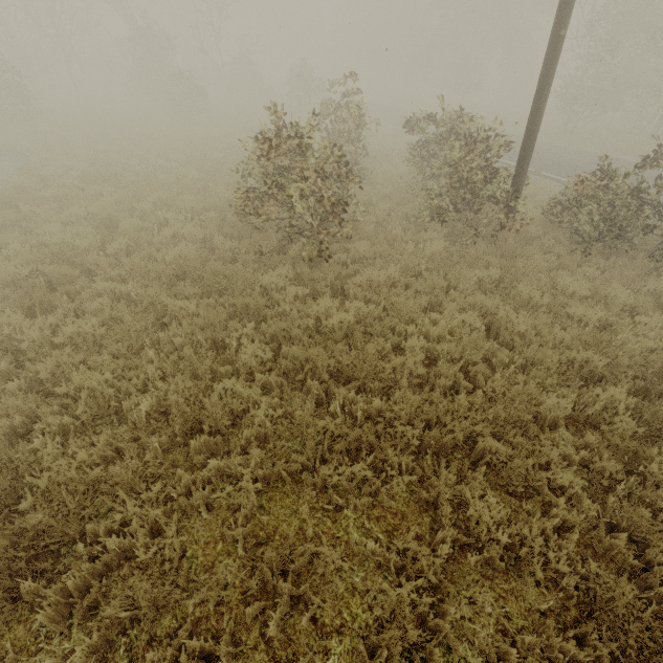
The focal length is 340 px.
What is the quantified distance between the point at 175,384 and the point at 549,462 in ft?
16.5

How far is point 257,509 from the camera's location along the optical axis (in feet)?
12.0

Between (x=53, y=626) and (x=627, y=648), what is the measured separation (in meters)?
4.55

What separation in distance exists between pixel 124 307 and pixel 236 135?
15.6 m

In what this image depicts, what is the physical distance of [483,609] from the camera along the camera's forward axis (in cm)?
300

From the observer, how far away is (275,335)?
5.58 metres

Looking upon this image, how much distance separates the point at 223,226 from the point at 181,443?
20.8 feet

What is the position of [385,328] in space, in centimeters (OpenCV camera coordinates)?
(88, -5, 539)

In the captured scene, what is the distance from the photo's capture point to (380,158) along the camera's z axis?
578 inches

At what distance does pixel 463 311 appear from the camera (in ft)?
19.8

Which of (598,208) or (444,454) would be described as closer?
(444,454)

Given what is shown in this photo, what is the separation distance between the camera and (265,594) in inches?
122

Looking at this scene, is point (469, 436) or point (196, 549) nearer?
point (196, 549)

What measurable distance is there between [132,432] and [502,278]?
7475mm

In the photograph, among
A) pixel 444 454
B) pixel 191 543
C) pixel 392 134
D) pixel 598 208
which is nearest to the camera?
pixel 191 543

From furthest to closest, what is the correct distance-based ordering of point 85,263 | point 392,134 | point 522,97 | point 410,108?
1. point 522,97
2. point 410,108
3. point 392,134
4. point 85,263

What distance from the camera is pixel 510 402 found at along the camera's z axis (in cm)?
456

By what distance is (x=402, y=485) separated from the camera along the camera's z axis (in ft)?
11.7

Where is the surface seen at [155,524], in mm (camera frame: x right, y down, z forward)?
(-1793, 1968, 3429)

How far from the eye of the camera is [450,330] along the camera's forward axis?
229 inches

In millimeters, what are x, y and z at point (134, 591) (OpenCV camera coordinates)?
(-1663, 2198, 2842)

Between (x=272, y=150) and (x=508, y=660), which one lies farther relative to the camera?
(x=272, y=150)
